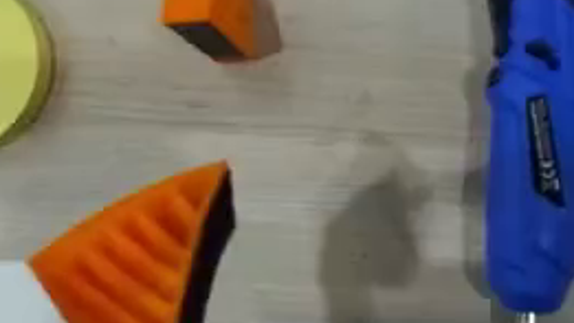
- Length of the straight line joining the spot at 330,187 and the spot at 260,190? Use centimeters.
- 3.5 cm
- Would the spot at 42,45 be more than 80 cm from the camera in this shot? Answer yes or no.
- no
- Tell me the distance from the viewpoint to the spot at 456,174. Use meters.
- 0.386 m
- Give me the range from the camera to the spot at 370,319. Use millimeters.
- 389 mm
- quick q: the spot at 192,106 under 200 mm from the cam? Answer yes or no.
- no
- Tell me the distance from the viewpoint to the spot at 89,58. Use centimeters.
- 41.9 cm
